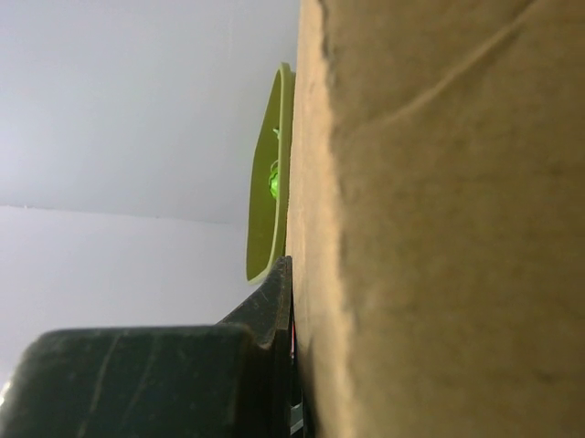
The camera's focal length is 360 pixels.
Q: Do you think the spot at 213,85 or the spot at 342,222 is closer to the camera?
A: the spot at 342,222
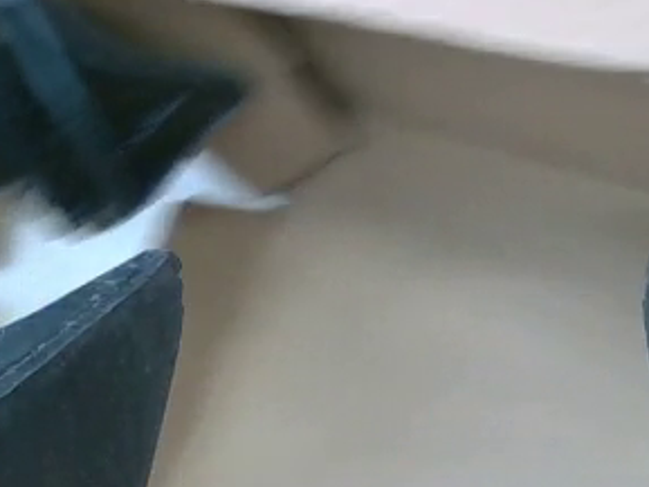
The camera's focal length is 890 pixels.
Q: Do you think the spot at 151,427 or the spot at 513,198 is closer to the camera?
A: the spot at 151,427
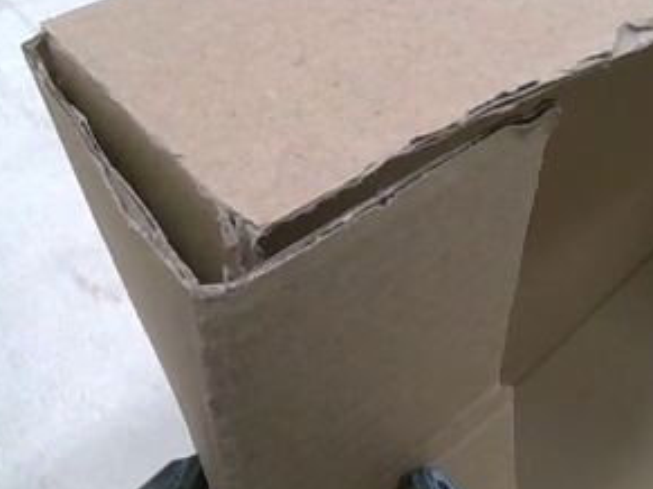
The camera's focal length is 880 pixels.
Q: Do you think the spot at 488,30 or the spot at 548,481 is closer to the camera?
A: the spot at 488,30
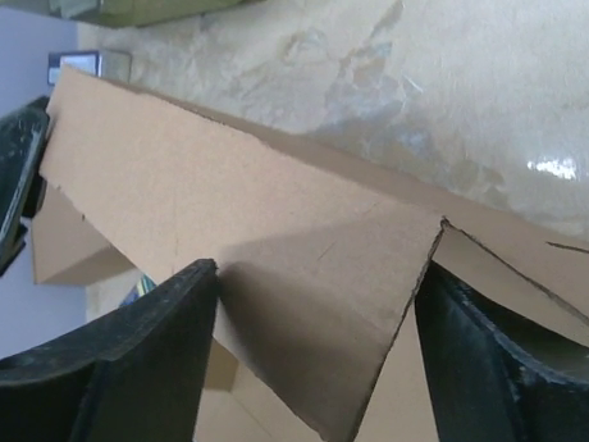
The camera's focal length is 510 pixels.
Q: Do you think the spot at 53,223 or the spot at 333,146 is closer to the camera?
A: the spot at 333,146
